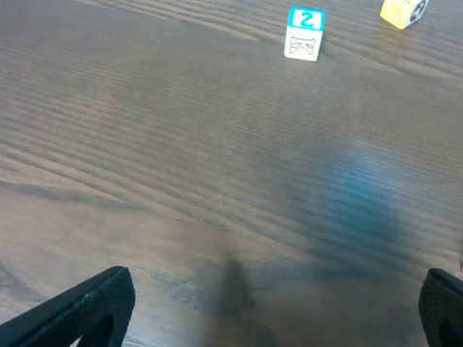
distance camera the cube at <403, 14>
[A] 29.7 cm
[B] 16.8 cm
[A]
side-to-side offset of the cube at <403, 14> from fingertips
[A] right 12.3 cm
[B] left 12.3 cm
[A]
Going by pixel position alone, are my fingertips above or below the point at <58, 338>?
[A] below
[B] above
[B]
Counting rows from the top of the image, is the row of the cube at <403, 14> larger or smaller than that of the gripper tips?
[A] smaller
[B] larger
[A]
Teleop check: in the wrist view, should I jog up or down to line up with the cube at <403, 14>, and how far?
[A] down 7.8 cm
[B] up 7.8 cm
[B]
